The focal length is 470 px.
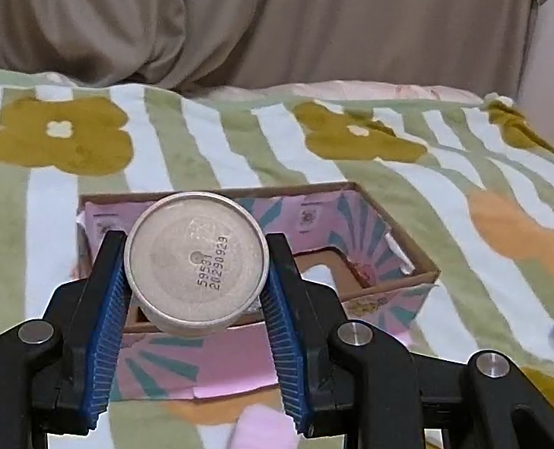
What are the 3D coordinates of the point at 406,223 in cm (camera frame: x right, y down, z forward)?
(19.8, 0.3, 69.9)

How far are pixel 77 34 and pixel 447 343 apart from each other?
802mm

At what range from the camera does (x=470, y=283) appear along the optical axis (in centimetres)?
62.9

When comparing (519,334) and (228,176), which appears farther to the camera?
(228,176)

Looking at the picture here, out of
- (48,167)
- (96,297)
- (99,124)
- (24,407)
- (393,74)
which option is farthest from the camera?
(393,74)

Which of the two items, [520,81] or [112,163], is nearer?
[112,163]

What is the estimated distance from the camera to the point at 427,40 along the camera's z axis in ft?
3.907

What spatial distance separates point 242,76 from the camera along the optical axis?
1.065 m

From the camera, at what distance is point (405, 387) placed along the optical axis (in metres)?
0.075

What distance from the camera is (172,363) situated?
0.375 meters

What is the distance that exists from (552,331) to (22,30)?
1.044 meters

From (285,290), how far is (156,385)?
33.2 cm

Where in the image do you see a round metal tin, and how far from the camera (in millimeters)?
(195, 262), 106 millimeters

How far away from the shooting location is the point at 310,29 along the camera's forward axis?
1080mm

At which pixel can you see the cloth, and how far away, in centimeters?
(258, 447), 35.6 centimeters

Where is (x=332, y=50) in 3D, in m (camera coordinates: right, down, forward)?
(0.150, -0.433, 1.126)

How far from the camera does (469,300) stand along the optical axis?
0.605 m

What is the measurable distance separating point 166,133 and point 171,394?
0.543m

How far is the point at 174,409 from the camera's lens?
403 mm
